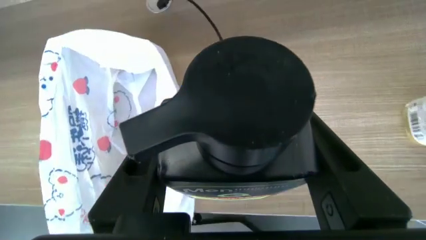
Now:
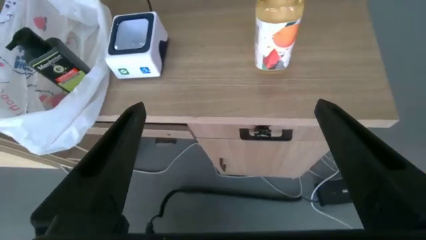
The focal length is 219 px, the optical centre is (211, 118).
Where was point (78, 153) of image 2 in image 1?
hidden
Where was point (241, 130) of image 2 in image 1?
hidden
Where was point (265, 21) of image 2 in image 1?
out of view
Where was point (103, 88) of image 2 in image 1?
hidden
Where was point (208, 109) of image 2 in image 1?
hidden
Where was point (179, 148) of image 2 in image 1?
hidden
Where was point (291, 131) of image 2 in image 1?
out of view
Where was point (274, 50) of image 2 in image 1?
out of view
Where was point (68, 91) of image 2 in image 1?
hidden
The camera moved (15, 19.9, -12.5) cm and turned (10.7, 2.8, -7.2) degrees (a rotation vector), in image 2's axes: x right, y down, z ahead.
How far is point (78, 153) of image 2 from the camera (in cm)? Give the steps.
Match in image 1: hidden, so can't triangulate
Estimated depth ≈ 109.6 cm
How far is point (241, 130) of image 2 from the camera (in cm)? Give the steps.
Match in image 1: hidden, so can't triangulate
Estimated depth ≈ 45.2 cm
